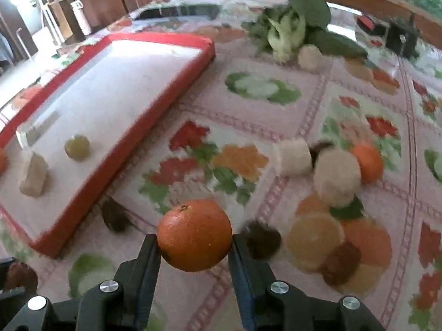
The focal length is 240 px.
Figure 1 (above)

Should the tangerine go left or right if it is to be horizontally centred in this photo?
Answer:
left
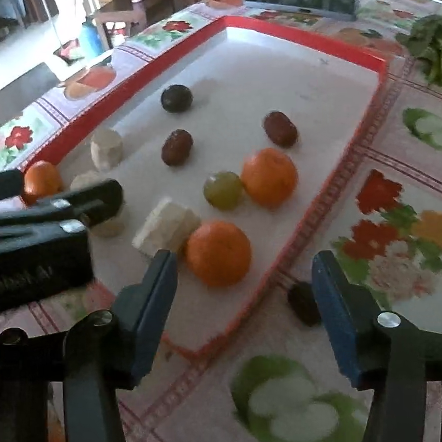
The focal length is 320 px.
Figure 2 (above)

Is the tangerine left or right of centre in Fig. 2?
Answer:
left
